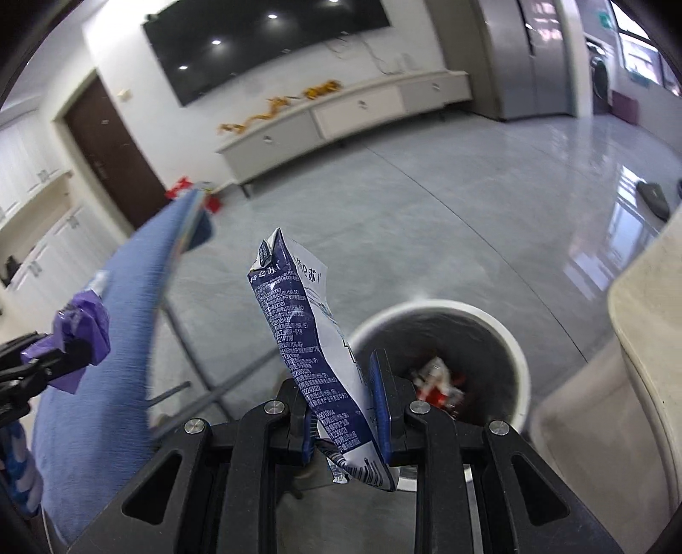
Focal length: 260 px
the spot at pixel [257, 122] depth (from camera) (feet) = 4.7
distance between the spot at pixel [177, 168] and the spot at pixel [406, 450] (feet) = 7.2
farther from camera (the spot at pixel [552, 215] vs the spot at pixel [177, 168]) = spot at pixel [177, 168]
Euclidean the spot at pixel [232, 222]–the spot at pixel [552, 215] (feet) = 5.3
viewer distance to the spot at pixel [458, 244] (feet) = 2.5
